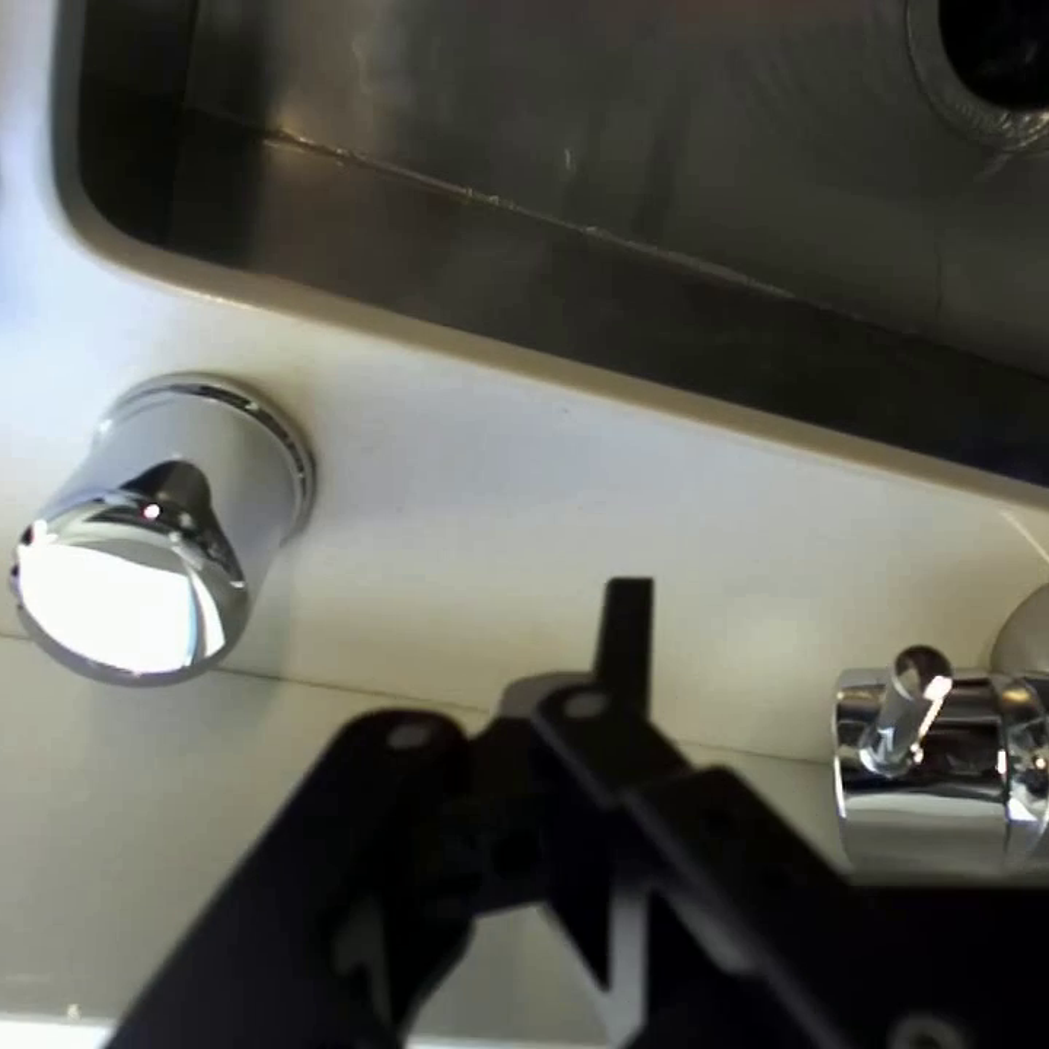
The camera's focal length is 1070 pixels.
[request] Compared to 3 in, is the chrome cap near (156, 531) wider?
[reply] No.
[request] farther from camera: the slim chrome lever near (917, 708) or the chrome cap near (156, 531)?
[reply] slim chrome lever
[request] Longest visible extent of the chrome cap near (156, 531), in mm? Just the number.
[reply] 69
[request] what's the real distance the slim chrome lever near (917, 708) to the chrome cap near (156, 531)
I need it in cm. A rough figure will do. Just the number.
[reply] 15
